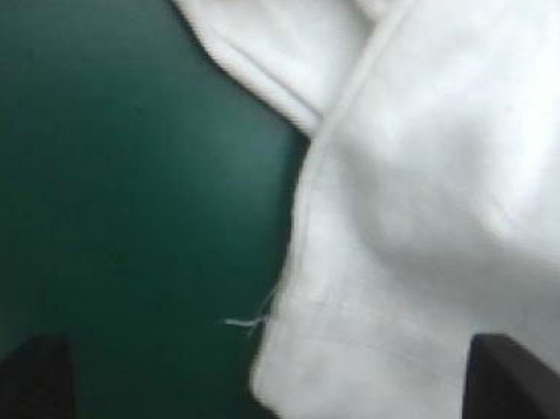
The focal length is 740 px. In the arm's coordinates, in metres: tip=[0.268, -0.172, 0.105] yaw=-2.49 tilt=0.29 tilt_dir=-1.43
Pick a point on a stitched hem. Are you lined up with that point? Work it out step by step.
Stitched hem: pixel (373, 320)
Spot straight below the gripper: (254, 332)
Offset right in the picture ≈ 0.024 m
Offset up in the picture ≈ 0.002 m
Picture right, in the arm's axes = (cos(yaw), sin(yaw)) = (cos(-2.49), sin(-2.49)) = (-0.795, -0.606)
Picture up, in the arm's axes = (-sin(yaw), cos(yaw)) = (0.606, -0.795)
Move = offset right * picture right + offset up * picture up = 0.024 * (-0.795, -0.606) + 0.002 * (0.606, -0.795) = (-0.018, -0.016) m
New position = tip + move = (0.268, -0.172) + (-0.018, -0.016) = (0.250, -0.188) m
Distance to move = sqrt((-0.018)^2 + (-0.016)^2) = 0.024 m
Lined up (within 0.02 m)? 0.024 >= 0.02, so no
